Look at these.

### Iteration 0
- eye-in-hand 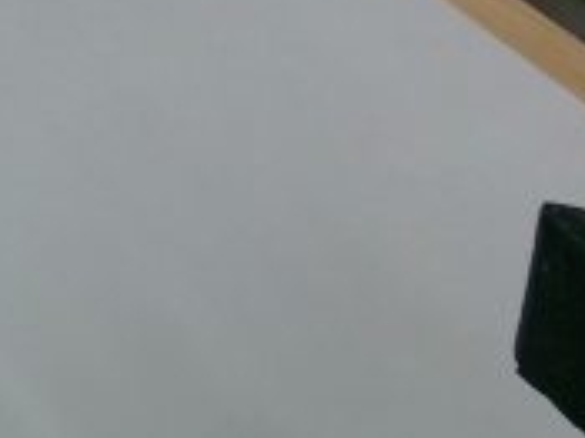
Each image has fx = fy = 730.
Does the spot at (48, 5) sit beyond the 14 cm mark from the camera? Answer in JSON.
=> {"result": true}

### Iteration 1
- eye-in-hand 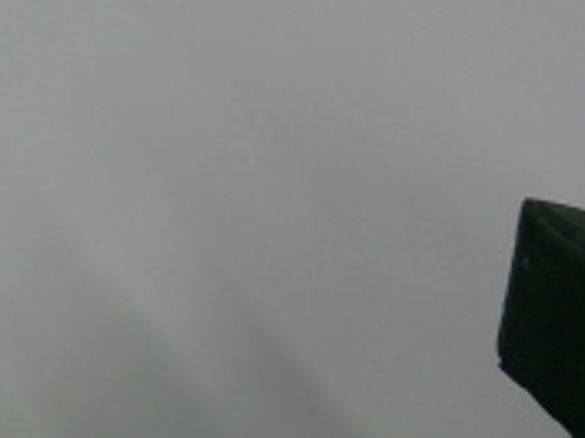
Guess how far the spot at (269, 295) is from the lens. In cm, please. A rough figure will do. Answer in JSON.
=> {"result_cm": 15}
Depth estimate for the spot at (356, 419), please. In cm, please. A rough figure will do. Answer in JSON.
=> {"result_cm": 14}

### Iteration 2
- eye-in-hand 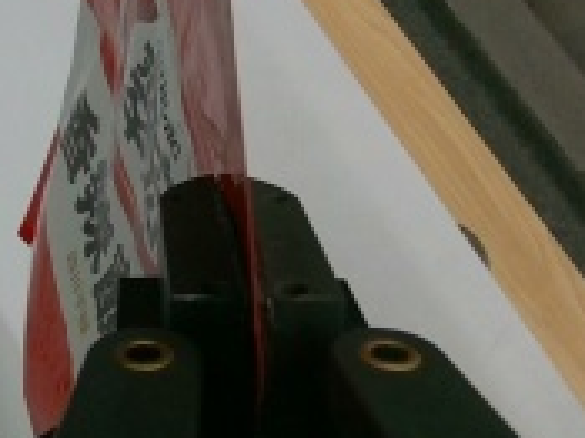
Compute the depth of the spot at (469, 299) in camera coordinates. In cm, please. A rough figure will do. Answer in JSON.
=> {"result_cm": 47}
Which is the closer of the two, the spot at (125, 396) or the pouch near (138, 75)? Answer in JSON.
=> {"result": "spot at (125, 396)"}
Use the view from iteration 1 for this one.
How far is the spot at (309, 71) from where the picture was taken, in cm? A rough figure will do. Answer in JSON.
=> {"result_cm": 18}

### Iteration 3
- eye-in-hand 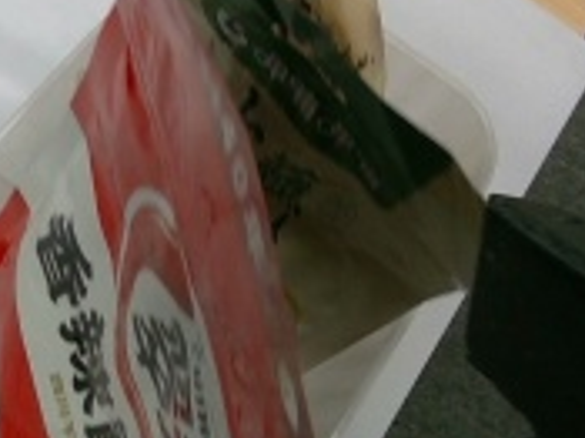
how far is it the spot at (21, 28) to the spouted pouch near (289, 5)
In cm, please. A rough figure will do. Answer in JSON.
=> {"result_cm": 19}
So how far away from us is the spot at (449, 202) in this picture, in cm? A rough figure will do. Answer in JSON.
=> {"result_cm": 17}
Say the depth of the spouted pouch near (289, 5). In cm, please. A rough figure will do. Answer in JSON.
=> {"result_cm": 17}
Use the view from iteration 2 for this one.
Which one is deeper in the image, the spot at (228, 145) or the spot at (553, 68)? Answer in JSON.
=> {"result": "spot at (553, 68)"}
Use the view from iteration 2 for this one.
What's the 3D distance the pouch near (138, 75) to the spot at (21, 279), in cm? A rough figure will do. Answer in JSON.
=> {"result_cm": 24}
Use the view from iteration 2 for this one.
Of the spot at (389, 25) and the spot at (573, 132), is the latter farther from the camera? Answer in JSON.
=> {"result": true}
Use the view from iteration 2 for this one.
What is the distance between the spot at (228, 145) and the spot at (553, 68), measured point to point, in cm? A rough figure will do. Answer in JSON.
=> {"result_cm": 164}
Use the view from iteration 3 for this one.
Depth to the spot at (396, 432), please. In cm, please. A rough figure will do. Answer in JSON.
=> {"result_cm": 100}
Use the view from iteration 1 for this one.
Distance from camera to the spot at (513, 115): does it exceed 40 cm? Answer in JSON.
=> {"result": false}
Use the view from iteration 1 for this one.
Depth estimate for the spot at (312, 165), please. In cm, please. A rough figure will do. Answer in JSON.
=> {"result_cm": 17}
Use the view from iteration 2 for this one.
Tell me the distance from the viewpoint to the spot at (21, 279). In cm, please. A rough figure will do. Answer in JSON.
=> {"result_cm": 35}
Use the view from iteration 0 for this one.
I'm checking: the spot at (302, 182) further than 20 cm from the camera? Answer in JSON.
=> {"result": true}
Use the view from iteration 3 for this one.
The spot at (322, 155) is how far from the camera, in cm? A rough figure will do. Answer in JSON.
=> {"result_cm": 19}
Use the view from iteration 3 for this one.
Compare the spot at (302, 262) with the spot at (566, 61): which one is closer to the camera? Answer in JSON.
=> {"result": "spot at (302, 262)"}
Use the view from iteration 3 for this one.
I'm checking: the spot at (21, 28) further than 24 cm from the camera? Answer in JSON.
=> {"result": true}
